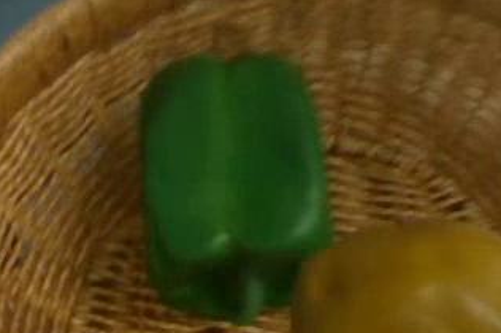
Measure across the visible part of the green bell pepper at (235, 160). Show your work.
Real size ≈ 9.3 cm
Edges: (232, 59), (242, 324)
Size in pixels = sqrt((242 - 232)^2 + (324 - 59)^2) = 265 px
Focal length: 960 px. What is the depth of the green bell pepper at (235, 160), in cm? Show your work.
Depth = focal length * real size / size in pixels = 960 * 9.3 / 265 = 33.7 cm
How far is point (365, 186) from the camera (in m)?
0.370
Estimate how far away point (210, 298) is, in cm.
34.8
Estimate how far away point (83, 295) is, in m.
0.360
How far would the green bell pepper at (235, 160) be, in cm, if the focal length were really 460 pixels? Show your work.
Depth = focal length * real size / size in pixels = 460 * 9.3 / 265 = 16.1 cm
